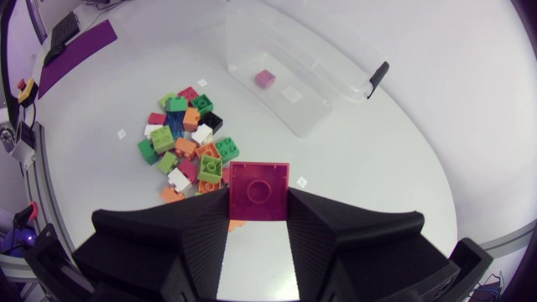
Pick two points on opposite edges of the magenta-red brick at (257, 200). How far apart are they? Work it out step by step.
True size ≈ 3.3 cm
Edge pixels: (257, 221), (259, 162)
Apparent size = √((259 - 257)² + (221 - 162)²) = 59 px
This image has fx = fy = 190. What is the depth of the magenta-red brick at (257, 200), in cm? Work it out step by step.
Depth = focal length × true size / apparent size = 190 × 3.3 / 59 = 10.6 cm
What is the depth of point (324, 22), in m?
0.32
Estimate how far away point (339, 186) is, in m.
0.33
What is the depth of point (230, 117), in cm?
35.5
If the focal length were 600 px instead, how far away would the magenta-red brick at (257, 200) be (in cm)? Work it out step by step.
Depth = focal length × true size / apparent size = 600 × 3.3 / 59 = 33.6 cm
